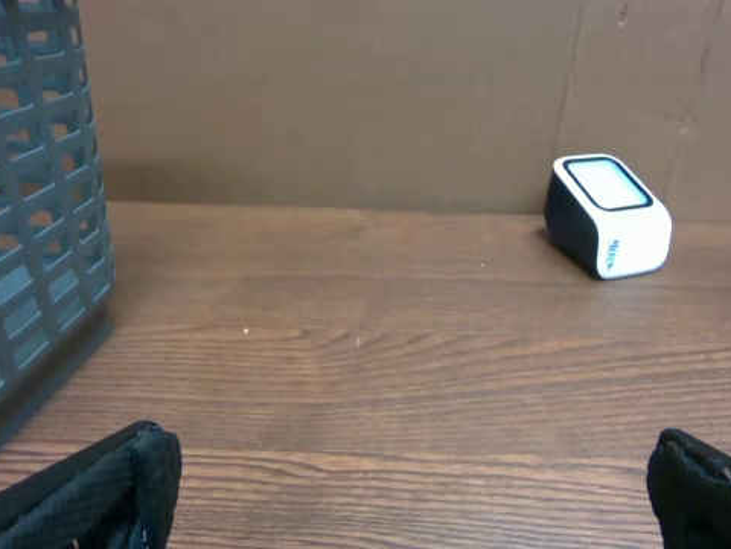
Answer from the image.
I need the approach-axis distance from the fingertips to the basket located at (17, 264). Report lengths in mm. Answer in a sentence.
Along the tool axis, the basket located at (17, 264) sits beyond the tool tip by 175 mm.
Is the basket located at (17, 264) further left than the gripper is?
yes
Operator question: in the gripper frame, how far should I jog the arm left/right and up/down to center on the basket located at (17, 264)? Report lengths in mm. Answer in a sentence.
To center the basket located at (17, 264) on the tool axis, the gripper moves 217 mm to the left and 42 mm down.
